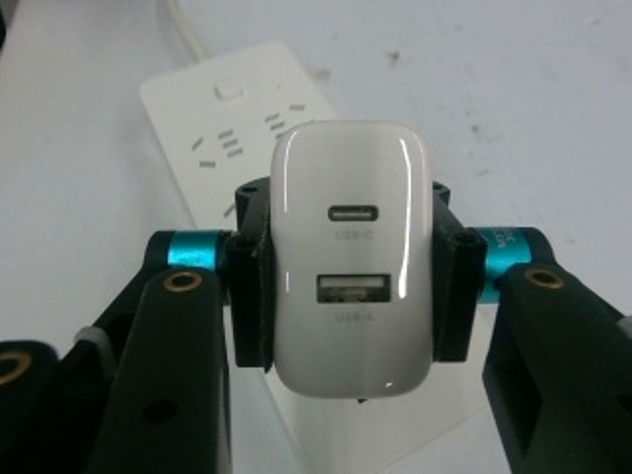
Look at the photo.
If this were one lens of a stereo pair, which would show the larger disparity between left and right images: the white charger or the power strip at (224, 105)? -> the white charger
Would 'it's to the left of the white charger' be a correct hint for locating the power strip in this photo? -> yes
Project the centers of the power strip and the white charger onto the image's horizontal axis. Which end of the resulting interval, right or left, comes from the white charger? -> right
